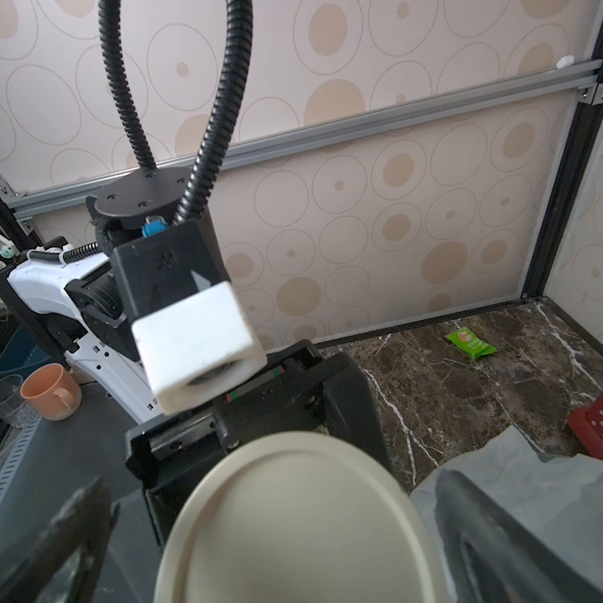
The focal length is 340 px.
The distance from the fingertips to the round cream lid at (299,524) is 1 cm.
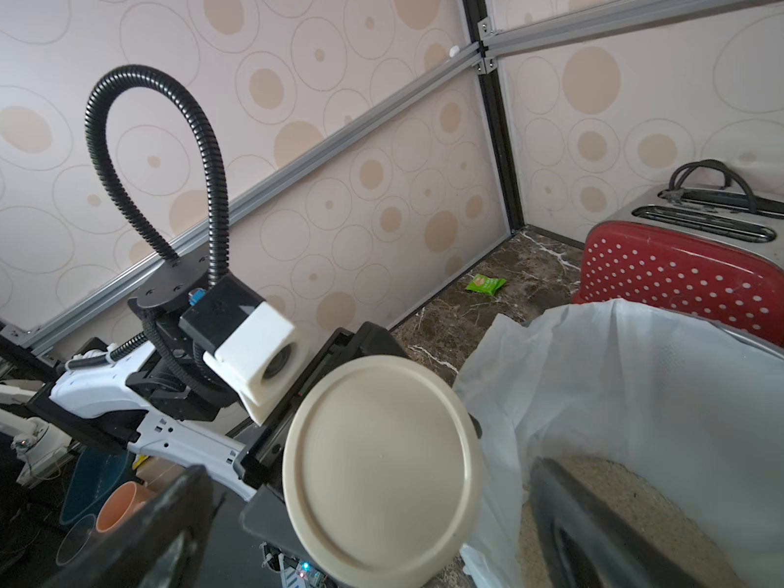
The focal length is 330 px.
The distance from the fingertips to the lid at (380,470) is 4 cm.
